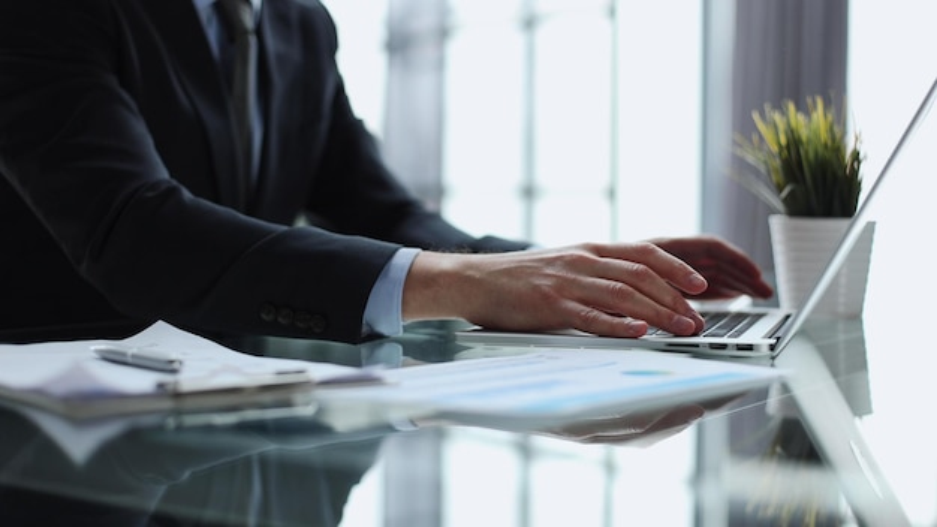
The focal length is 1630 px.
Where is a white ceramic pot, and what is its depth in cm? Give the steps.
Location: (815, 256)
Endpoints: (768, 217), (862, 304)
Size in pixels = √((862 - 768)² + (304 - 217)²) = 128 px
Physical size ≈ 11.7 cm
Depth = focal length × physical size / size in pixels = 1630 × 11.7 / 128 = 149.0 cm
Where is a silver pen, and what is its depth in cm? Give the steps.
Location: (139, 357)
Endpoints: (92, 349), (181, 364)
Size in pixels = √((181 - 92)² + (364 - 349)²) = 90 px
Physical size ≈ 4.9 cm
Depth = focal length × physical size / size in pixels = 1630 × 4.9 / 90 = 88.7 cm
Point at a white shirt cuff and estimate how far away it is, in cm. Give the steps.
Location: (388, 295)
Endpoints: (376, 333), (404, 247)
Size in pixels = √((404 - 376)² + (333 - 247)²) = 90 px
Physical size ≈ 6.4 cm
Depth = focal length × physical size / size in pixels = 1630 × 6.4 / 90 = 115.9 cm
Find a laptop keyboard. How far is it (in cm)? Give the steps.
Location: (722, 324)
Endpoints: (647, 333), (764, 315)
Size in pixels = √((764 - 647)² + (333 - 315)²) = 118 px
Physical size ≈ 8.9 cm
Depth = focal length × physical size / size in pixels = 1630 × 8.9 / 118 = 122.9 cm
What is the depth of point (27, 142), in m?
1.420
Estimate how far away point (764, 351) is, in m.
1.061
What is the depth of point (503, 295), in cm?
113.7
